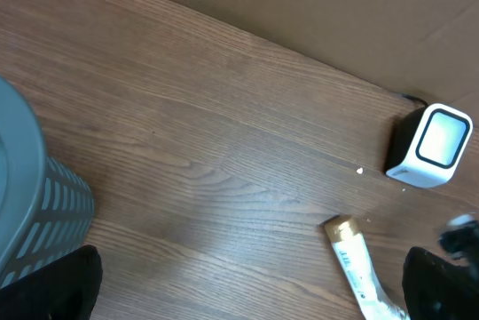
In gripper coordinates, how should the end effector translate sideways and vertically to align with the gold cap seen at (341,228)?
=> 6in right / 9in down
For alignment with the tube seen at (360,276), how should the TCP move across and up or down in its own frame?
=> 7in right / 11in down
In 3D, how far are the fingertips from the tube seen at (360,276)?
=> 16in
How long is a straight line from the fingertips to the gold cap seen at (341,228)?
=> 15in
